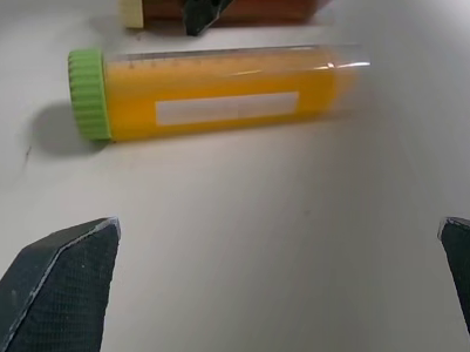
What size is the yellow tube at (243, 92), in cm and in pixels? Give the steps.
Real span: about 10.5 cm
Edges: (72, 96), (343, 90)
Apparent span = sqrt((343 - 72)^2 + (96 - 90)^2) = 271 px
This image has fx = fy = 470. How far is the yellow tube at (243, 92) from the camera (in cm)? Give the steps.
Distance from the camera = focal length * real span / apparent span = 470 * 10.5 / 271 = 18.2 cm
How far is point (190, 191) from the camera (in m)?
0.16
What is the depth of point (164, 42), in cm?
22.0
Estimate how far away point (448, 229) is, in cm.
9.8
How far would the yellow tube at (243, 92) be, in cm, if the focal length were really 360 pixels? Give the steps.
Distance from the camera = focal length * real span / apparent span = 360 * 10.5 / 271 = 13.9 cm
